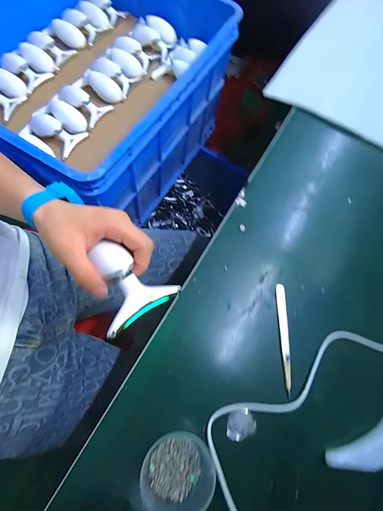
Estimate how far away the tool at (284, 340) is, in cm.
33.5
